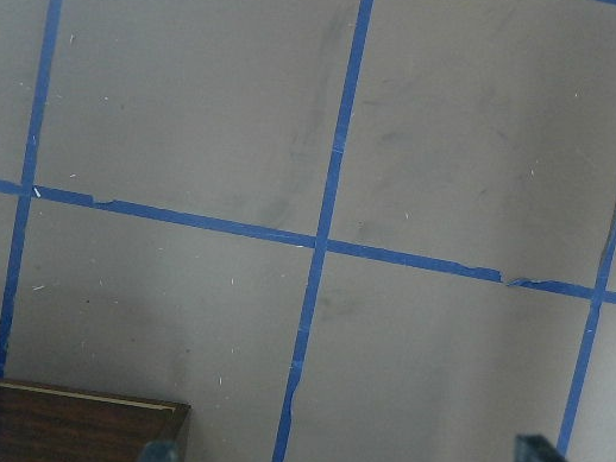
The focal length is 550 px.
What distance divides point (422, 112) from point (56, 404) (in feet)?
1.22

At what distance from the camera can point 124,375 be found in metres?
0.46

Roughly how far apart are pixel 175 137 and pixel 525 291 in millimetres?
316

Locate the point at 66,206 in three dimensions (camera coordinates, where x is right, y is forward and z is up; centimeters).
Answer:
(-19.7, 44.7, 2.0)

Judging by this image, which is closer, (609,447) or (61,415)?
(61,415)

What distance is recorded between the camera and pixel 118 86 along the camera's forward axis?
1.455 ft

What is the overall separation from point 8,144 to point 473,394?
436 mm

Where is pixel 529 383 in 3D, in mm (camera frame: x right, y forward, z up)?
(189, 468, -130)

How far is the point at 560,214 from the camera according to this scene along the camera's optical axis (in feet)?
1.51

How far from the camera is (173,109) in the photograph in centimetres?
44.6

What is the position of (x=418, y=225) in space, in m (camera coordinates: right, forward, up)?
(0.091, 0.458, 0.005)

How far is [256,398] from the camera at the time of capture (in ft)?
1.51

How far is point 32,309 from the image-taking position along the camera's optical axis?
451mm

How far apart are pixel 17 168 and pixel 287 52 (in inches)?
9.32

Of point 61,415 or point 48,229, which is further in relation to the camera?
point 48,229

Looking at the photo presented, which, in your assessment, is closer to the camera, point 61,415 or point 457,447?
point 61,415

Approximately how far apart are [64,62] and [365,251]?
0.936ft

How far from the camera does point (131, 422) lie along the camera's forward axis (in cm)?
41.2

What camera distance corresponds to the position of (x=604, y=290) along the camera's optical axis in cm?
46.6

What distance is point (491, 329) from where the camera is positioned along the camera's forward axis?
464 millimetres

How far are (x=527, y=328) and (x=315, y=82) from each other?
27.0cm
